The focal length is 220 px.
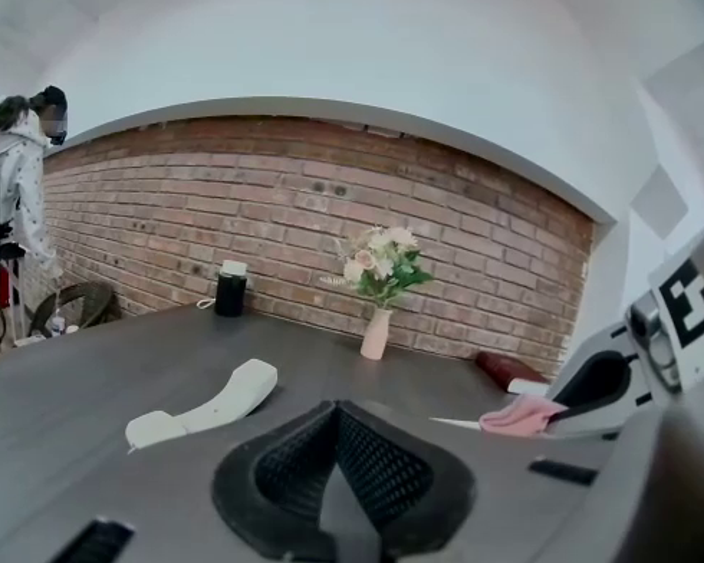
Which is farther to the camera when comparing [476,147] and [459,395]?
[476,147]

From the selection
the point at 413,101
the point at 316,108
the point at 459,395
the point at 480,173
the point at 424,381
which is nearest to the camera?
the point at 459,395

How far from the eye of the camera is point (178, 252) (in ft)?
2.203

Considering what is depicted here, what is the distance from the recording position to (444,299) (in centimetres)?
68.3

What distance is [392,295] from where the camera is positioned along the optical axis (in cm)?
49.1

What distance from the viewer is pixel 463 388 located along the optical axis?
1.511ft

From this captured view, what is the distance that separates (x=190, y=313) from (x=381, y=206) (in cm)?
64.8

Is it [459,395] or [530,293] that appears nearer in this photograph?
[459,395]

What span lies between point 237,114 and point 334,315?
79.2 cm

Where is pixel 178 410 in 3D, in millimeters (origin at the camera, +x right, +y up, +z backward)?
(-208, -157, -190)

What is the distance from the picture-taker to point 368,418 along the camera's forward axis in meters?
0.083

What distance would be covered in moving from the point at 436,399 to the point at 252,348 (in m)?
0.395

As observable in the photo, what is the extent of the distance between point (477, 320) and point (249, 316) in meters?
0.746

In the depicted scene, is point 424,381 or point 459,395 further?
point 424,381

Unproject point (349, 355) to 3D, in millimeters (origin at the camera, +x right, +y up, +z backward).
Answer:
(-4, -184, -519)

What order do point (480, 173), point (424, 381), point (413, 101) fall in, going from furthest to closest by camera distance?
point (480, 173)
point (413, 101)
point (424, 381)

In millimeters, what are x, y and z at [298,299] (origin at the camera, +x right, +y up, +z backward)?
(-173, -58, -681)

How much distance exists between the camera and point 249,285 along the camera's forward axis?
26.70 inches

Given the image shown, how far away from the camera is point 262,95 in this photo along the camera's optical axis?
0.513 metres

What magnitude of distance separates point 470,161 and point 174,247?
1.122 m

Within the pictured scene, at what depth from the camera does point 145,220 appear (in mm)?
665

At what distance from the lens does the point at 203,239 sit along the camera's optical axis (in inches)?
26.42

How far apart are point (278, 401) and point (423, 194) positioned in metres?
0.688
